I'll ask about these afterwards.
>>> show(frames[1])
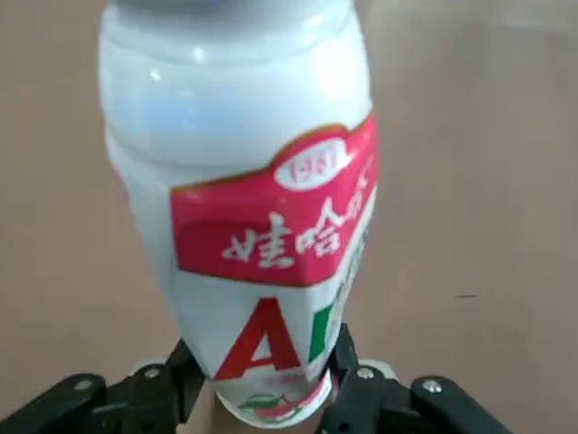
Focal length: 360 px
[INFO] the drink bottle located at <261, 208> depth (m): 0.059
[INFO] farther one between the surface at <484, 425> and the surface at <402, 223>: surface at <402, 223>
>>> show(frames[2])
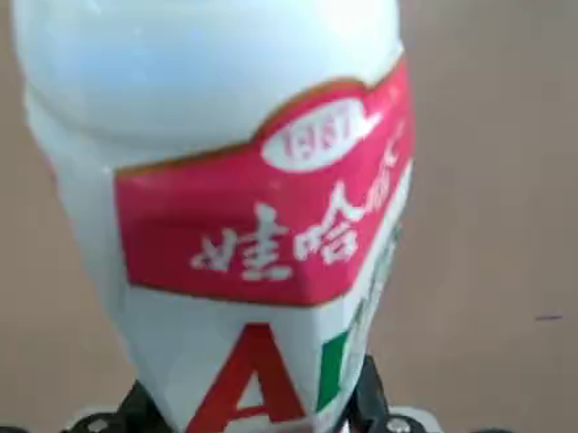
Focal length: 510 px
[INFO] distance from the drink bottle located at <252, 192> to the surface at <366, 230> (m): 0.019
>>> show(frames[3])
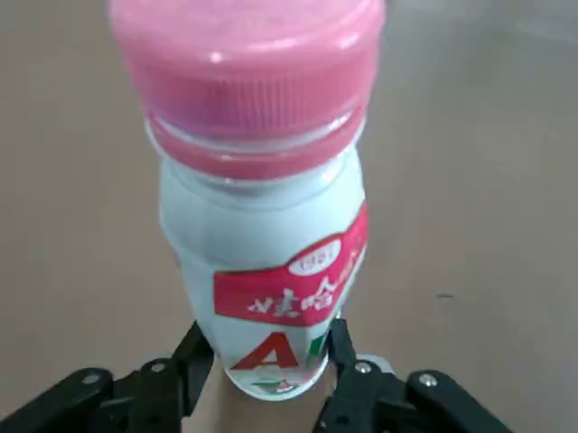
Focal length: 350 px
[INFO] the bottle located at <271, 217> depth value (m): 0.070
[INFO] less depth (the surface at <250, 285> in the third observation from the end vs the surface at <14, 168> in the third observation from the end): surface at <250, 285> in the third observation from the end
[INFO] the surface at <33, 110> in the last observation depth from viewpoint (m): 0.325
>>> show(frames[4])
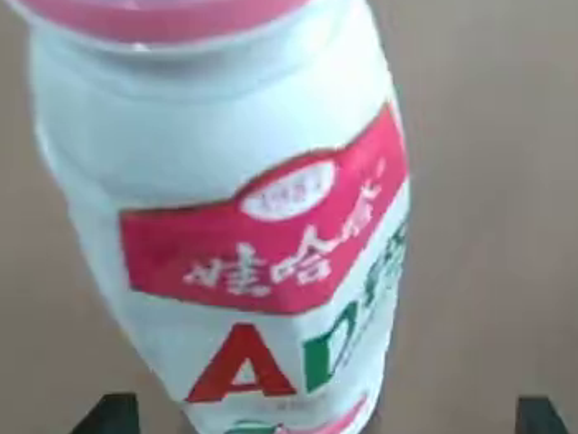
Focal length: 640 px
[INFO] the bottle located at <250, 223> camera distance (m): 0.084
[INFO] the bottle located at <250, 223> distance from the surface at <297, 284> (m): 0.016
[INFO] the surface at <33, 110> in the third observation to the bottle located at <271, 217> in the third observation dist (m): 0.364
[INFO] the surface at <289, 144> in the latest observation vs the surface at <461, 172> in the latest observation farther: surface at <461, 172> in the latest observation
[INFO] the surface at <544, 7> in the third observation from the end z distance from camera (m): 0.349
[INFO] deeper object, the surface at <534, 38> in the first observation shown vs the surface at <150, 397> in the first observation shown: surface at <534, 38> in the first observation shown
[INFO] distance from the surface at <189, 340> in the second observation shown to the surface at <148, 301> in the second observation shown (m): 0.011
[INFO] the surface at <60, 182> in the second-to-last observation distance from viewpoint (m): 0.281
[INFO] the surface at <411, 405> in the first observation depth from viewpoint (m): 0.098
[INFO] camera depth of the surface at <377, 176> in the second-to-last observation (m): 0.292
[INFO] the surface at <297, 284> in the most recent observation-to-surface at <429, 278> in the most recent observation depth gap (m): 0.149
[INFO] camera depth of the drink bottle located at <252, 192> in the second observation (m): 0.059
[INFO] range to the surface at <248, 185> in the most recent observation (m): 0.080
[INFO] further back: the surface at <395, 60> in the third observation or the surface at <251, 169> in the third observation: surface at <395, 60> in the third observation
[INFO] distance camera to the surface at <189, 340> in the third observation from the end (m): 0.078
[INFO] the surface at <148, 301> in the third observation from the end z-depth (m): 0.071
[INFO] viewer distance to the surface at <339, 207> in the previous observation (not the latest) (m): 0.076
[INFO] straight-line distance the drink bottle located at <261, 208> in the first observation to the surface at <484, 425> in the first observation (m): 0.075
